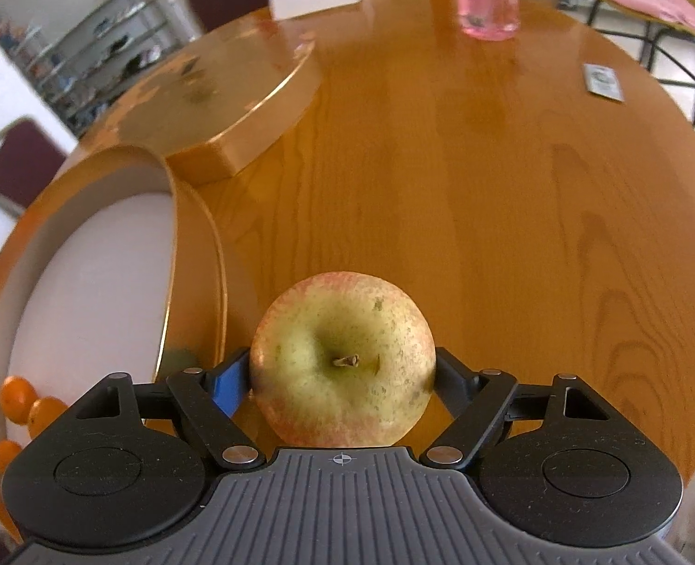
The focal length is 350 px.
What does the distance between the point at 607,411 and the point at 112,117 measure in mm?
583

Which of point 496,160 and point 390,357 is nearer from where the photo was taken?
point 390,357

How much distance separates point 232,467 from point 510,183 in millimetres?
234

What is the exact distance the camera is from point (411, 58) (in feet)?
1.045

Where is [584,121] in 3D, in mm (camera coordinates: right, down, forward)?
(208, -140, 227)

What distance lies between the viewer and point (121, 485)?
0.142 feet

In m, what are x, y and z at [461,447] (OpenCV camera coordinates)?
(0.023, 0.033, 0.061)

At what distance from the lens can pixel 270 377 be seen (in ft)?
0.369

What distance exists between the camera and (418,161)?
0.244m

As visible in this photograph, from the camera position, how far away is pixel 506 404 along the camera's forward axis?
0.075 metres

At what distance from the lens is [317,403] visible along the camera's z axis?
108 millimetres

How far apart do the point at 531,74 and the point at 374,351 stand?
0.331 meters

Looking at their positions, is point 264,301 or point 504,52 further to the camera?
point 504,52

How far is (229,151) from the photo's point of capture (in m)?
0.269

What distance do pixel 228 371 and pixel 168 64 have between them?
539mm

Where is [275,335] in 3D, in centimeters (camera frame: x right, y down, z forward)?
(-2.4, 1.8, 11.6)

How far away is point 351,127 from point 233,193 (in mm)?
116

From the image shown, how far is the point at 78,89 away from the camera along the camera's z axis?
214.4 cm

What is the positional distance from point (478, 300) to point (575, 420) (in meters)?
0.129

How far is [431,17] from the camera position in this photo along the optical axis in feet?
1.201

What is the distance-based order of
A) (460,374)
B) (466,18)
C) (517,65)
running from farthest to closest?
(466,18) > (517,65) > (460,374)

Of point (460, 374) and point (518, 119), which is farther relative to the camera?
point (518, 119)

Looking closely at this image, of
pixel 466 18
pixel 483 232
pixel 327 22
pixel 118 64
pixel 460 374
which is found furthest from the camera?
pixel 118 64
